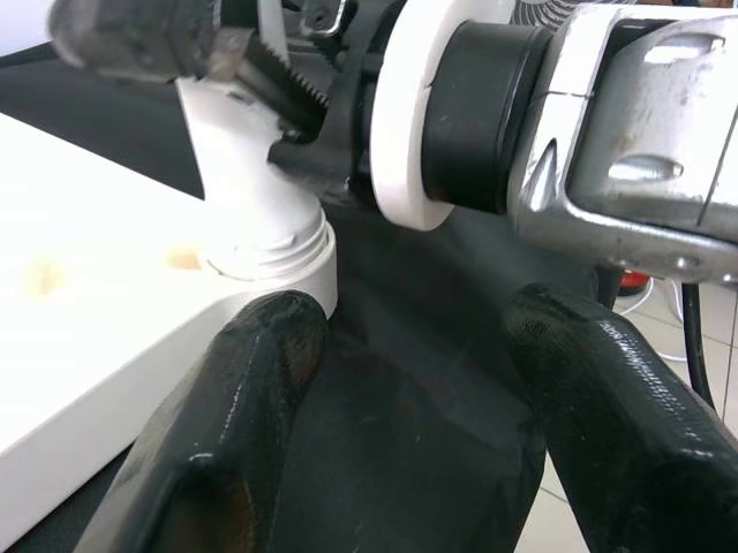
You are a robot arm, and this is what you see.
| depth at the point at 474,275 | 25.1 cm |
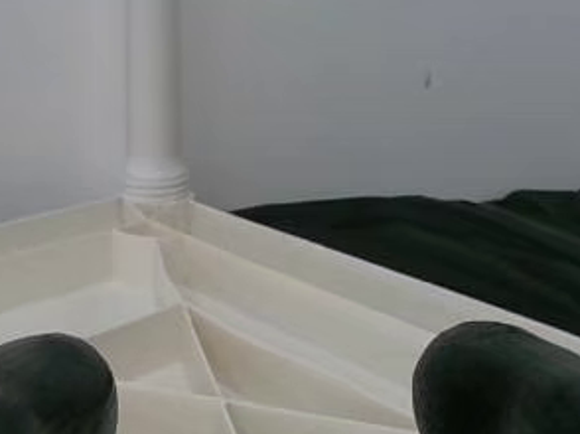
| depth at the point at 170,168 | 54.2 cm |
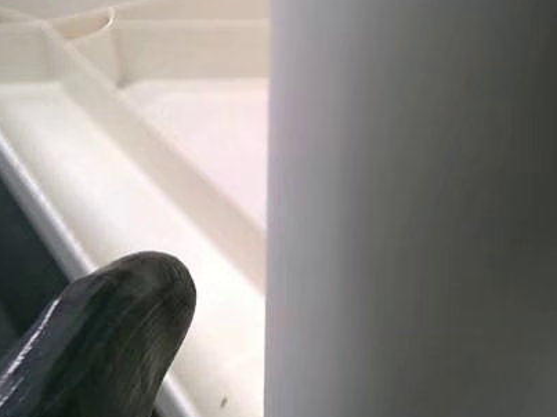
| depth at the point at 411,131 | 5.1 cm |
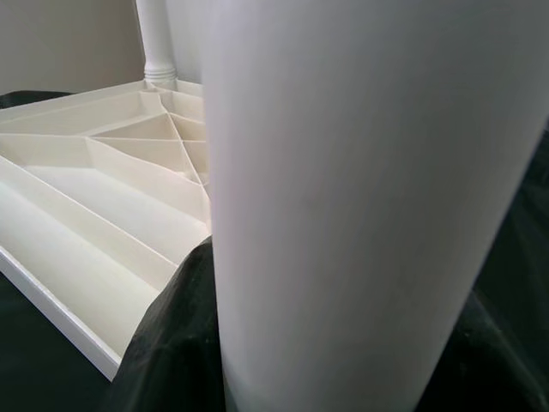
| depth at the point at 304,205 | 5.1 cm |
